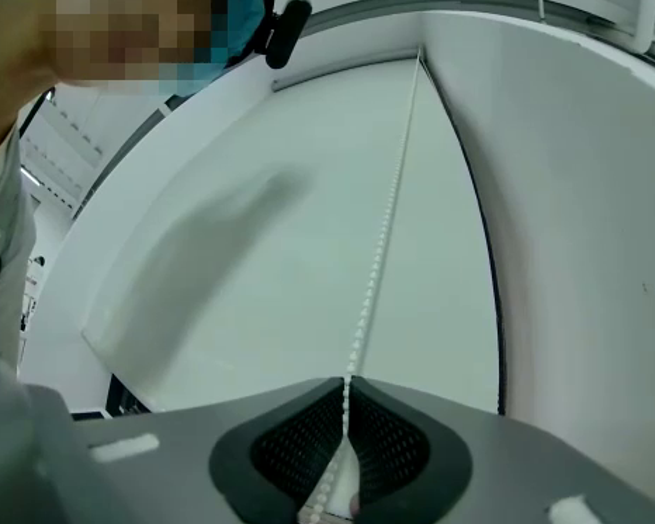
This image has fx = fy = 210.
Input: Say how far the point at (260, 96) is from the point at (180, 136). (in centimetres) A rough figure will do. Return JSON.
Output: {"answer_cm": 48}
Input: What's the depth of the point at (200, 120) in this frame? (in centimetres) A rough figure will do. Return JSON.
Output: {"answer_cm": 62}
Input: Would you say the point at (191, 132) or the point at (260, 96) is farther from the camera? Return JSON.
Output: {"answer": "point at (260, 96)"}
